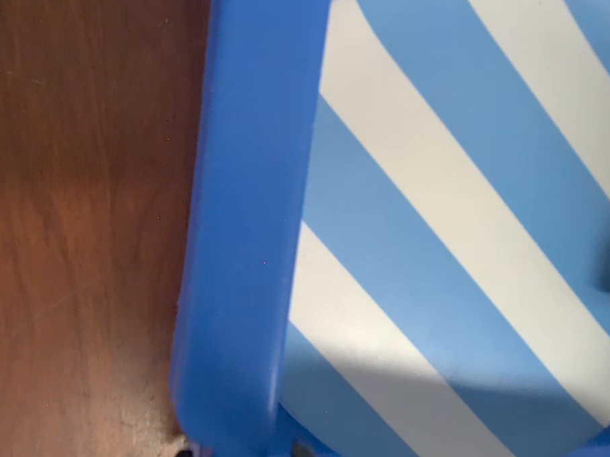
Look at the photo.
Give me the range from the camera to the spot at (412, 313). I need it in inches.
Its depth is about 7.4 in.
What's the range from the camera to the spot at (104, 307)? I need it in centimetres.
Looks like 16.7 cm.
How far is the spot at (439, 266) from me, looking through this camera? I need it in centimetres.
18.8 cm from the camera.
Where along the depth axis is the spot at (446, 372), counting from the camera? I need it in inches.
That's 7.7 in.
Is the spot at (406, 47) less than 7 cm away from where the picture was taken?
no
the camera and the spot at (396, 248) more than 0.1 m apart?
yes
